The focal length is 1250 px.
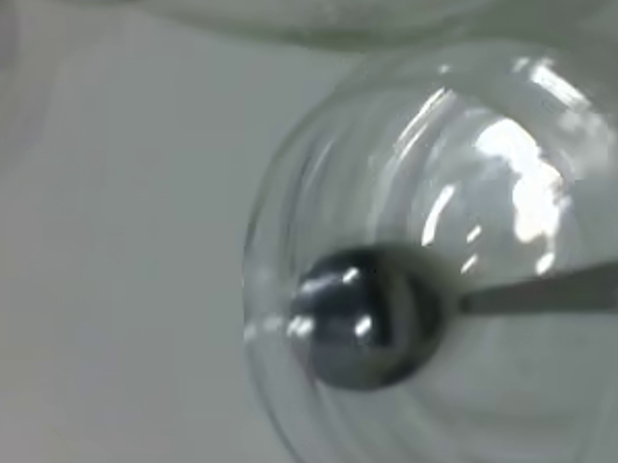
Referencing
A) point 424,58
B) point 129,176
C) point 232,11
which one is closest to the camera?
point 424,58

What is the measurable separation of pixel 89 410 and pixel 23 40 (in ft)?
0.277

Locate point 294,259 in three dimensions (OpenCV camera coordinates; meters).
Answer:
(-0.003, 0.005, 0.243)

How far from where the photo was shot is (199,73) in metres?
0.255

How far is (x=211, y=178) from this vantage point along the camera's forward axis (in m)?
0.256

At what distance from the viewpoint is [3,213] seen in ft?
0.999

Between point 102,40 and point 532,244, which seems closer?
point 532,244

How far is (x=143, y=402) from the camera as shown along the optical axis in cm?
27.7

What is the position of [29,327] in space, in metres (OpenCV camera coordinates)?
(-0.065, 0.023, 0.303)

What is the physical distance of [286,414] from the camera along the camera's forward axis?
0.249 m

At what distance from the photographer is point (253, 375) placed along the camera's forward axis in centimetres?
25.4

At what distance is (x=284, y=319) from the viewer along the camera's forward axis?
247 mm

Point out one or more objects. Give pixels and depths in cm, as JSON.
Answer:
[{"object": "spoon", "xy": [371, 321], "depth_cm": 21.9}]

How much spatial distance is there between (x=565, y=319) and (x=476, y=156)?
32 mm

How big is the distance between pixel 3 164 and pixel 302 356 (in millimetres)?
99

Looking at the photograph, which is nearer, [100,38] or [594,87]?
[594,87]

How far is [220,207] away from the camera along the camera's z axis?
0.255 meters
